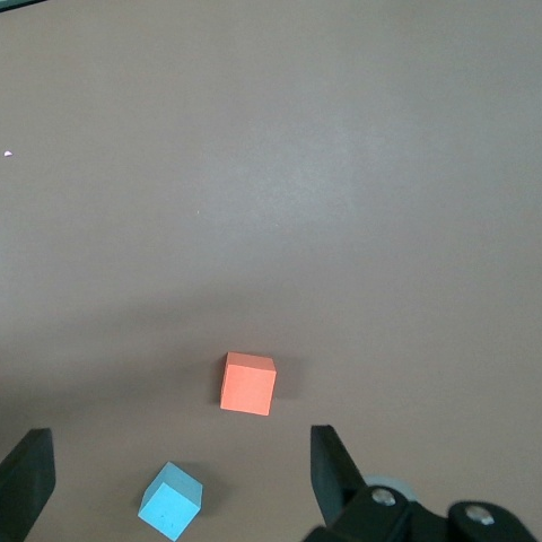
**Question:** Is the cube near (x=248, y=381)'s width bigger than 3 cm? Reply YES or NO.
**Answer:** YES

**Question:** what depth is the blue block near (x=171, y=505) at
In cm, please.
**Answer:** About 56.8 cm.

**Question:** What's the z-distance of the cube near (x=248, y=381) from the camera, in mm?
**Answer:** I'd say 550 mm.

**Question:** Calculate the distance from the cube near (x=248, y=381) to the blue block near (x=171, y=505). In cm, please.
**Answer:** My estimate is 19.6 cm.

